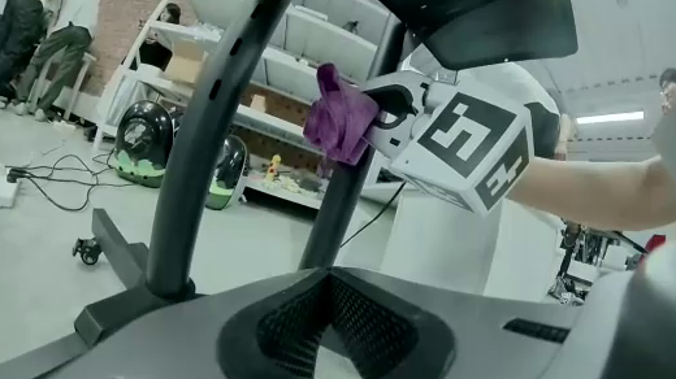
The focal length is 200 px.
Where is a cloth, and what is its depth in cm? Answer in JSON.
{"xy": [339, 120], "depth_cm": 19.2}
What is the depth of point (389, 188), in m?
0.602
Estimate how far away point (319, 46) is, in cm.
155.3
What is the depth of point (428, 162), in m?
0.127
